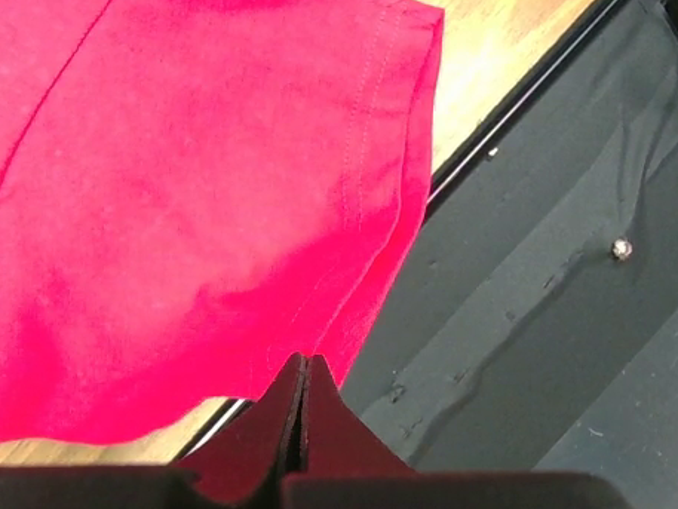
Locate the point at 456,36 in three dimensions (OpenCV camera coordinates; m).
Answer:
(0.047, -0.087, 0.238)

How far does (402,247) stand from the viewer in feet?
0.78

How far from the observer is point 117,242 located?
0.711 feet

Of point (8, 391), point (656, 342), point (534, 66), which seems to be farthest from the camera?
point (656, 342)

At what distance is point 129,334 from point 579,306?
19.5cm

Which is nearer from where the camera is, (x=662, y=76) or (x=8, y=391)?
(x=8, y=391)

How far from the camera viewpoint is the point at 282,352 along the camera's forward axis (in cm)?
22.9

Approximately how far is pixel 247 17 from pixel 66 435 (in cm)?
17.2

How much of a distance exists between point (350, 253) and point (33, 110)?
125 mm

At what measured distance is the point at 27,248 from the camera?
0.21 m

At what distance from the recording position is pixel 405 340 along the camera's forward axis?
249mm

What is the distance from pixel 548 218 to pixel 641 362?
0.291ft

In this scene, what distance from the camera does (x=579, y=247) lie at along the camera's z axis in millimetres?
261

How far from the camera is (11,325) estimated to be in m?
0.21

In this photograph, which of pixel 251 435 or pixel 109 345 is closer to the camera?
pixel 251 435

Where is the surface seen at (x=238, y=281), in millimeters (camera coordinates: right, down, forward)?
(-40, 11, 228)

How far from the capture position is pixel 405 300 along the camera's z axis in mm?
247

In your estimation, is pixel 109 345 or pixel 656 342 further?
pixel 656 342

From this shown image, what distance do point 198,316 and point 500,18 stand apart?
0.559 feet

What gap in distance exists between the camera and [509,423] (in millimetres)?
264

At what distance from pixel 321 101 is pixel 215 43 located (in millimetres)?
44

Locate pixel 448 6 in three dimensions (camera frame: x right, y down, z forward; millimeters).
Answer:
(43, -97, 236)

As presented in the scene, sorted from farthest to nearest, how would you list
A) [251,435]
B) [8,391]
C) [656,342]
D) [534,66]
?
1. [656,342]
2. [534,66]
3. [8,391]
4. [251,435]
